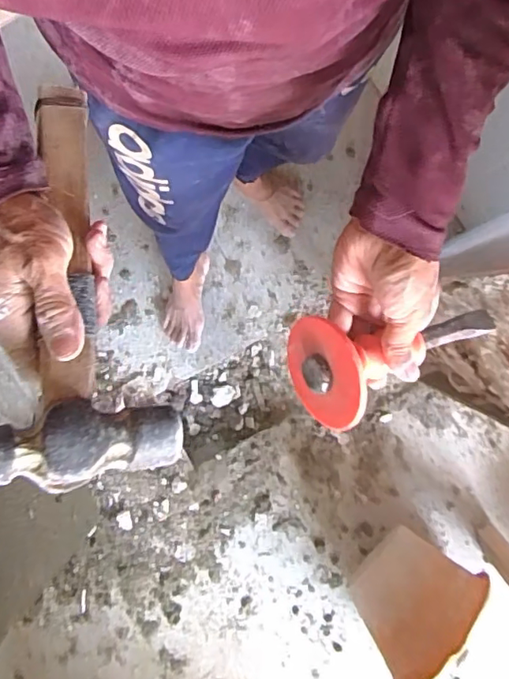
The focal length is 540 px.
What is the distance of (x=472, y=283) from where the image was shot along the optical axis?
487 millimetres

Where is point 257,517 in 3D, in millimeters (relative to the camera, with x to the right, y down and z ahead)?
(3, 348, 1252)

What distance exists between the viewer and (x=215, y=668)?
1.271m

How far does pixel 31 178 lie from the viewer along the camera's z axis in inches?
12.93

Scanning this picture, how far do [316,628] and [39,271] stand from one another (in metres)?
1.163

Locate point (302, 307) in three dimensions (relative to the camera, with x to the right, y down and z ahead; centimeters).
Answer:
(10.8, -8.7, 125.4)

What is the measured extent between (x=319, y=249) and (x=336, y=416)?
908 millimetres

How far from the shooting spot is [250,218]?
124.0 centimetres

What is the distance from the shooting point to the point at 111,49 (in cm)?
30.1

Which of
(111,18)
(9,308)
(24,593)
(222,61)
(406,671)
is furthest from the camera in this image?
(406,671)

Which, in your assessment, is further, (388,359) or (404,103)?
(388,359)

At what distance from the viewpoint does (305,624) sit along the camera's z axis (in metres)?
1.271

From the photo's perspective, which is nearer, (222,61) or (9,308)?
(222,61)

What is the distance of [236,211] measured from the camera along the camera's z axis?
123.8cm

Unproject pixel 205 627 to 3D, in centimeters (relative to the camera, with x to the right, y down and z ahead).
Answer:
(-10.4, 55.6, 126.6)

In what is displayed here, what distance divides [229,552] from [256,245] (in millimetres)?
647

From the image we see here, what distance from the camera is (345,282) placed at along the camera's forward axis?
39.7 cm

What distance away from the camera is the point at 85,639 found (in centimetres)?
125.8

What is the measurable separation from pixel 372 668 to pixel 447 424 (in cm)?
50.1

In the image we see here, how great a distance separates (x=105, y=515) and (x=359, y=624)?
56.3 cm

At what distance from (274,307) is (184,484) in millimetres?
420

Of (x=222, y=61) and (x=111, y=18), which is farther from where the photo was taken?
(x=222, y=61)

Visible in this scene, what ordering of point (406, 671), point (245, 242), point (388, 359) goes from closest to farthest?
1. point (388, 359)
2. point (406, 671)
3. point (245, 242)
